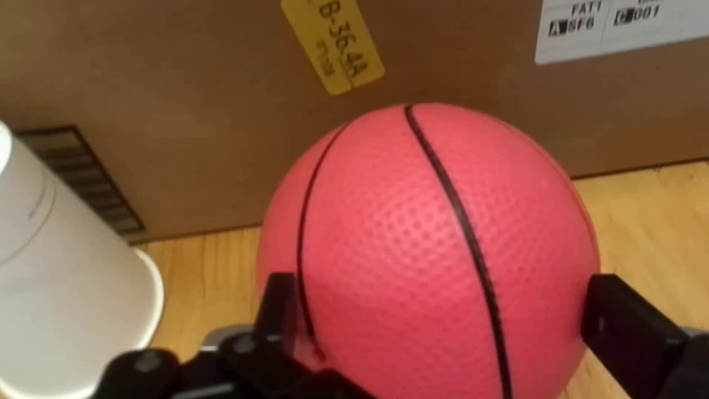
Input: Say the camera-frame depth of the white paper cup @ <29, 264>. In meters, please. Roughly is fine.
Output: 0.20 m
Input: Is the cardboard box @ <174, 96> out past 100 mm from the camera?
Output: yes
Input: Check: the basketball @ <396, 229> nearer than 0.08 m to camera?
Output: no
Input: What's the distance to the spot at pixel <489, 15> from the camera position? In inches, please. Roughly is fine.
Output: 8 in
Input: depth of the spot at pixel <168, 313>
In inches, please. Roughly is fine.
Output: 11 in
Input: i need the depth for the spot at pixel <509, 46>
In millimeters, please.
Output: 220 mm
